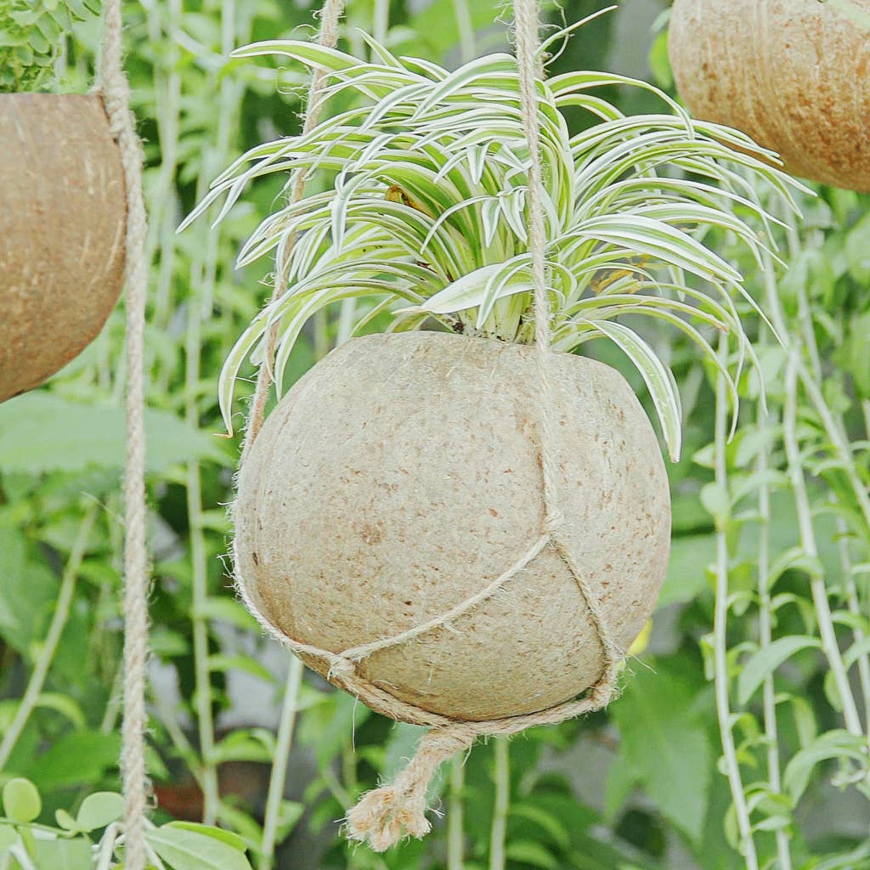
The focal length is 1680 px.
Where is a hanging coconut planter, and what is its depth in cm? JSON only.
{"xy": [469, 392], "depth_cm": 48.1}
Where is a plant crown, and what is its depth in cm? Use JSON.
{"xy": [470, 214], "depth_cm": 51.1}
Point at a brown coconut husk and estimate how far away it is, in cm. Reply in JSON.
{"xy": [454, 520], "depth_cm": 46.9}
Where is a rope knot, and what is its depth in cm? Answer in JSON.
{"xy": [406, 793], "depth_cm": 49.1}
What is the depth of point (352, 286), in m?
0.537
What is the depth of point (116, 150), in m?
0.458
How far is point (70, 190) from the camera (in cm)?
44.5
